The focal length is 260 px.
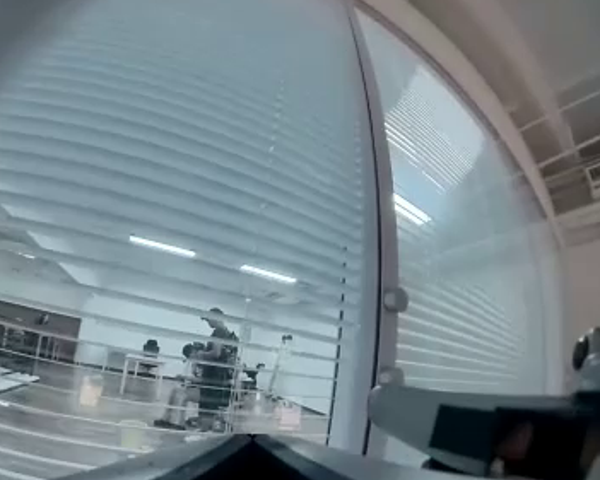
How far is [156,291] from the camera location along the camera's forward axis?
210 mm

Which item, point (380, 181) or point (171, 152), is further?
point (380, 181)

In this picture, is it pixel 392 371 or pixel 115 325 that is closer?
pixel 115 325

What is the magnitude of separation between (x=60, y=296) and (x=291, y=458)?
0.229 metres

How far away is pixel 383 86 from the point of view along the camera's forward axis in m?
0.633

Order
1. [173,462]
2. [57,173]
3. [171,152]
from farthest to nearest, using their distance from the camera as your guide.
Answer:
[171,152] > [57,173] > [173,462]

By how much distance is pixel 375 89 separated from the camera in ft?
1.803

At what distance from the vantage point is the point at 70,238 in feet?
0.601

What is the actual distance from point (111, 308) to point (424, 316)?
44.1 centimetres

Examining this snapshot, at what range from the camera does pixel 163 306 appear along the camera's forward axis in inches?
8.20

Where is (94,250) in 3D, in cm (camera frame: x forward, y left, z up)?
(19.3, 18.6, 0.0)

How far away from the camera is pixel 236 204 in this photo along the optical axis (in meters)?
0.290

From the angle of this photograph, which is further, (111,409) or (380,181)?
(380,181)

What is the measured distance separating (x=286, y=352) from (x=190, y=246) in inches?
5.93

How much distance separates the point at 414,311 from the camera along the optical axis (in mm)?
395

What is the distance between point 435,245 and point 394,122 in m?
0.282

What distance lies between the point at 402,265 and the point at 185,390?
1.176 ft

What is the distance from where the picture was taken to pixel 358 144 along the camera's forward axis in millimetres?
455

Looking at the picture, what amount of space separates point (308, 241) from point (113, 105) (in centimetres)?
29.1

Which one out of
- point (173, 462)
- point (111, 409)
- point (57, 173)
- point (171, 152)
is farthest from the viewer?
point (171, 152)

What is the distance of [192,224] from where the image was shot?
25.3 centimetres

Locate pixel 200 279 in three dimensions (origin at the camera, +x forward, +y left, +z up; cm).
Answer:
(23.7, 9.6, -3.6)

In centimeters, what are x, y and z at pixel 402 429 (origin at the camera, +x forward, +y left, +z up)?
(9.0, -4.8, -7.7)
